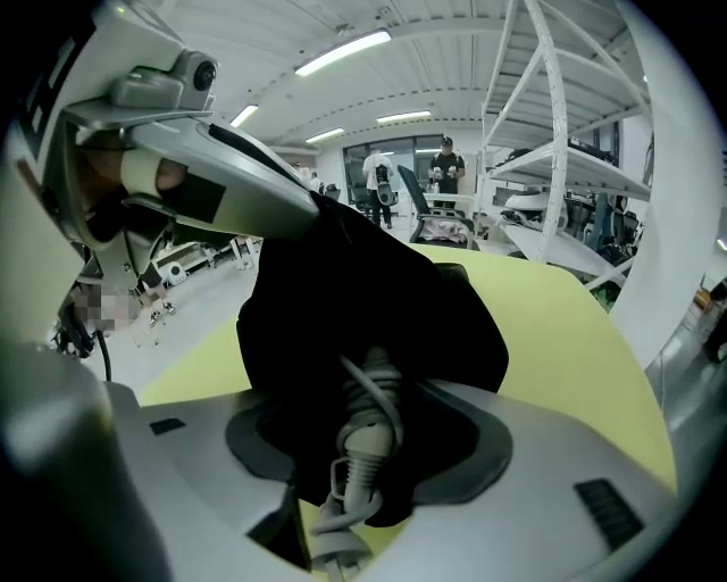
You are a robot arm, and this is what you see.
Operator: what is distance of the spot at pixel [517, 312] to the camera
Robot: roughly 0.21 m
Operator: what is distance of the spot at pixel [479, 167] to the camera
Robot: roughly 3.49 m
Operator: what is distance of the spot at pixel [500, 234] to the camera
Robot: roughly 2.11 m
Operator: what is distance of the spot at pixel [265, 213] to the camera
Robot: roughly 0.07 m
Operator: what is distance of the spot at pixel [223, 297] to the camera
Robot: roughly 1.71 m
